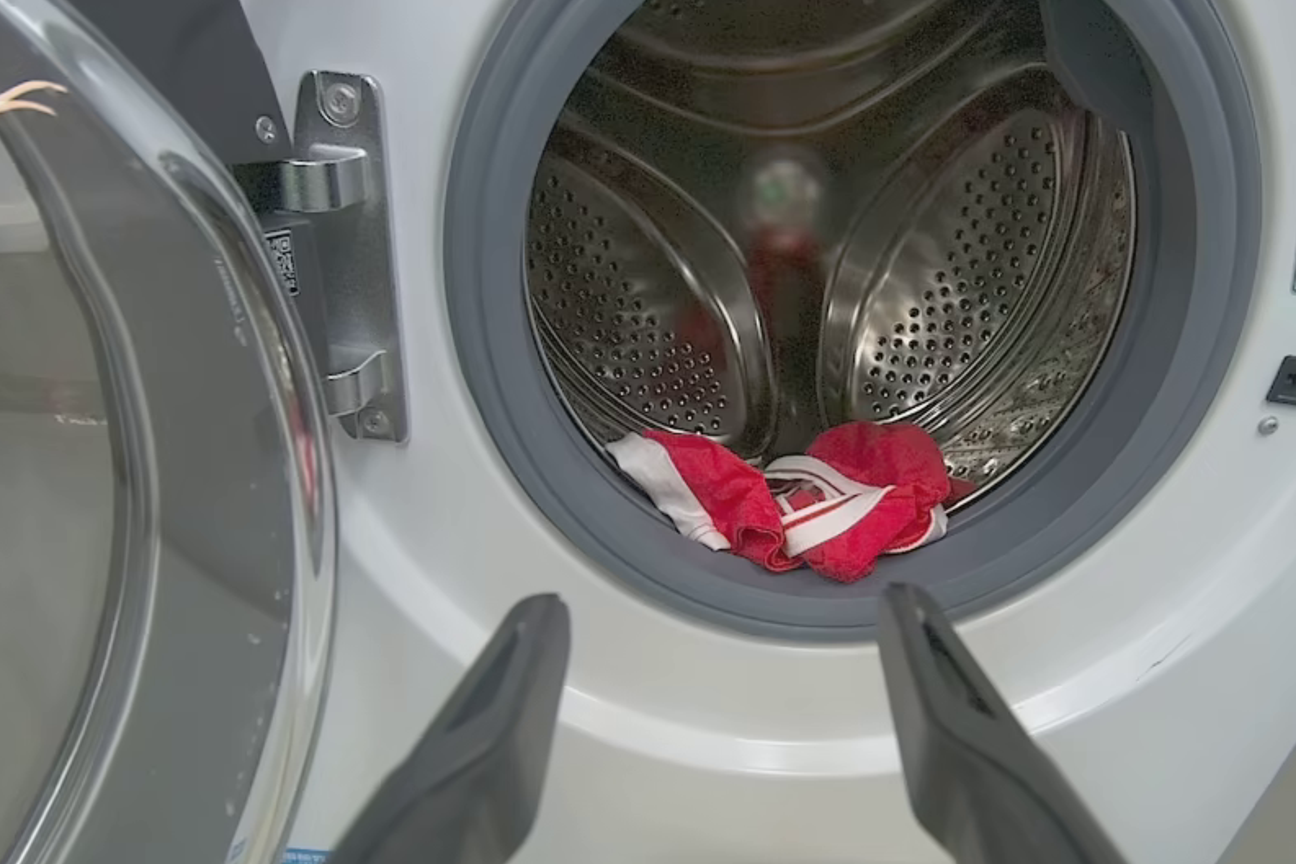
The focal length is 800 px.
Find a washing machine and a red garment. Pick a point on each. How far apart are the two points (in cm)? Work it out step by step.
Washing machine: at (1048, 234), depth ≈ 59.6 cm
Red garment: at (837, 508), depth ≈ 40.7 cm
Difference in the image plane ≈ 26.8 cm
Depth difference = 59.6 − 40.7 = 18.9 cm
Total distance = √(difference in the image plane² + depth difference²) = √(26.8² + 18.9²) = 32.8 cm
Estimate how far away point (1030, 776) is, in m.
0.07
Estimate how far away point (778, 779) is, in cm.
40.3
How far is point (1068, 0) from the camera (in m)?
0.29
